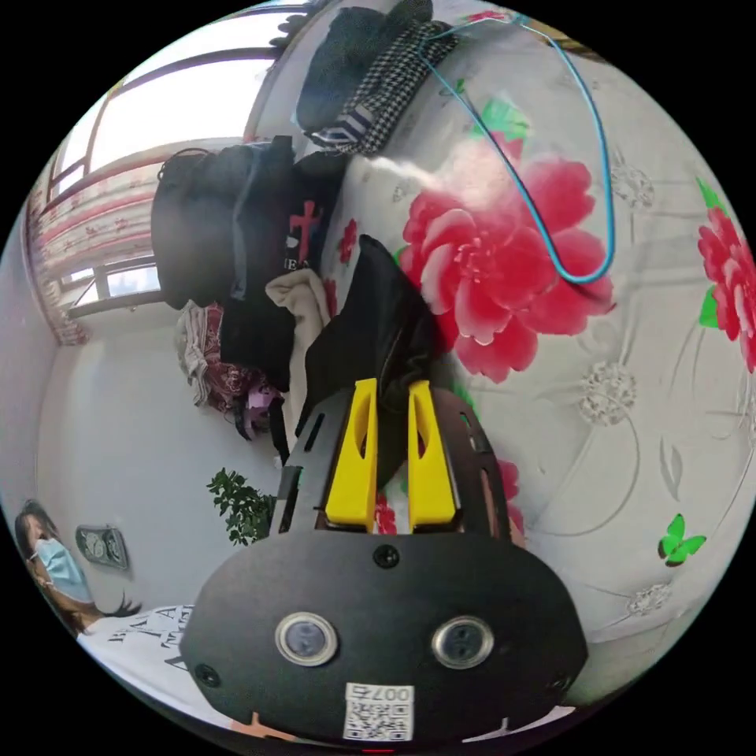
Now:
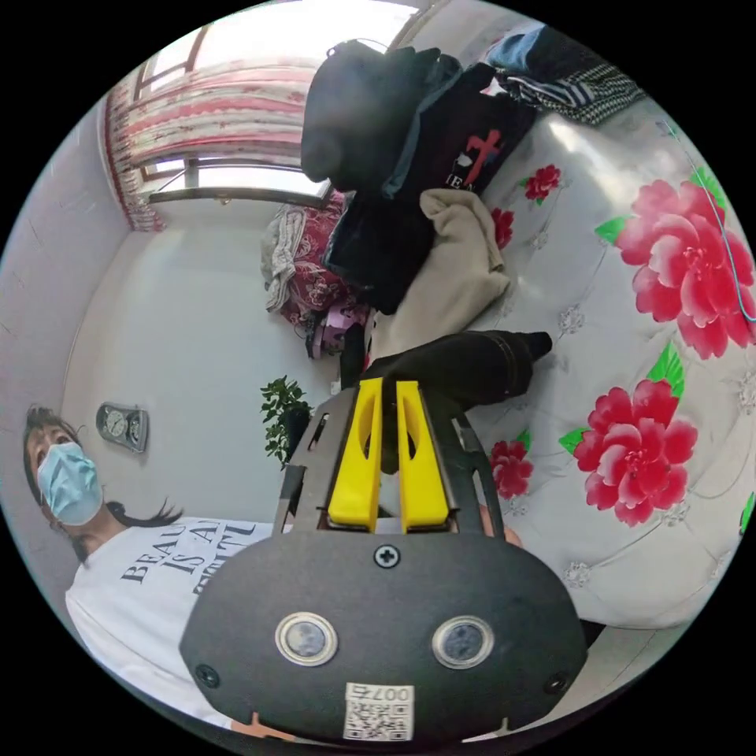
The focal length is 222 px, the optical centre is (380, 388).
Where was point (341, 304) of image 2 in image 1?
[257, 384]
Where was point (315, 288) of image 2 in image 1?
[229, 376]
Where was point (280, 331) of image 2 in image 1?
[213, 422]
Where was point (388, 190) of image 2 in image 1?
[237, 296]
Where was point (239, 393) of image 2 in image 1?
[194, 492]
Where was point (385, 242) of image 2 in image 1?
[257, 335]
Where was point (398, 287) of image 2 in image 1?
[282, 368]
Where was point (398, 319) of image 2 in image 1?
[292, 394]
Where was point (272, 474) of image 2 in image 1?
hidden
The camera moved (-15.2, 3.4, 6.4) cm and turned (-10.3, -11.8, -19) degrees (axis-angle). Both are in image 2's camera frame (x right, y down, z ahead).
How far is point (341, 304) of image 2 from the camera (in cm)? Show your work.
Same point in image 1: (257, 384)
Lens distortion: too large to triangulate
Estimated depth ≈ 106.1 cm
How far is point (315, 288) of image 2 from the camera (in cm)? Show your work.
Same point in image 1: (229, 376)
Lens distortion: too large to triangulate
Estimated depth ≈ 99.4 cm
